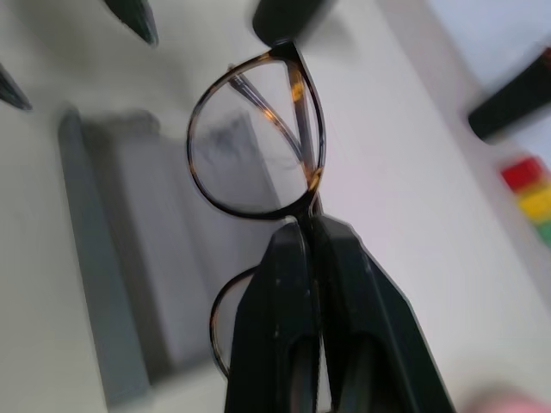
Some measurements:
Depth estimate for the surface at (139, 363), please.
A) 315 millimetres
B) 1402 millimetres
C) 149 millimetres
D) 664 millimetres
C) 149 millimetres
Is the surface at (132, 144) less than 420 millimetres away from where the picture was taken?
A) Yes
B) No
A) Yes
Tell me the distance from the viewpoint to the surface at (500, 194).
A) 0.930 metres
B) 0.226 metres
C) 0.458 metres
C) 0.458 metres
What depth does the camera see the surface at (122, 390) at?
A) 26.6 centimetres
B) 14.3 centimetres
B) 14.3 centimetres
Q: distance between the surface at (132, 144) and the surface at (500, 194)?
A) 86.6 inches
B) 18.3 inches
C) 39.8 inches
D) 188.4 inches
B) 18.3 inches
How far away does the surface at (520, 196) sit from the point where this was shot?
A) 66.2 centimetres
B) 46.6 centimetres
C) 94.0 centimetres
B) 46.6 centimetres
